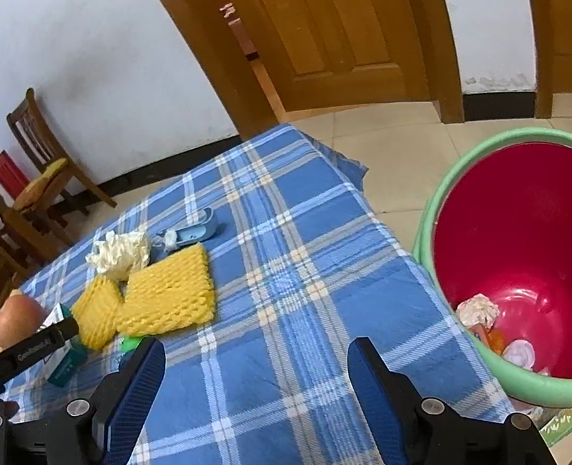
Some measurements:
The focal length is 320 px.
- Between the point at 152,47 and the point at 126,376, which is nearer the lens?
- The point at 126,376
- Guess how far the point at 282,441 is from the lens. Give it in inches.
- 5.9 inches
- I need to know if the point at 372,155 is closer than 20 inches to the camera.
- Nope
- Could you estimate how far the point at 339,10 is from the camera in inches?
- 44.7 inches
- Length of the straight line joining the point at 64,386 and the point at 152,47 in inches?
- 52.4 inches
- Estimate depth: the point at 226,435. Give it in inches.
- 6.3 inches
- Find the depth of the point at 64,386. Give it in inches.
- 8.9 inches
- What's the length of the vector from the point at 339,10 to the point at 226,435 in inches?
- 58.1 inches
